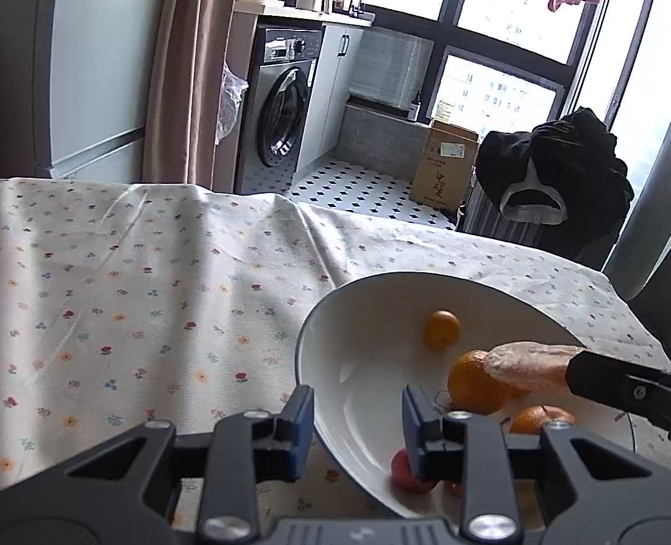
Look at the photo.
| the surface at (x=358, y=2) to the surface at (x=239, y=161) depth separation | 2.1 ft. |
| the surface at (x=239, y=161) to the surface at (x=119, y=325) dist | 4.8 ft. |
| distance camera to the surface at (x=119, y=325) | 0.9 ft. |
| closer one (the surface at (x=97, y=463), the surface at (x=456, y=198)) | The surface at (x=97, y=463). |
| Euclidean distance the surface at (x=358, y=2) to the surface at (x=456, y=198) | 4.2 ft. |
| farther object (the surface at (x=50, y=324) | the surface at (x=514, y=45)) | The surface at (x=514, y=45). |
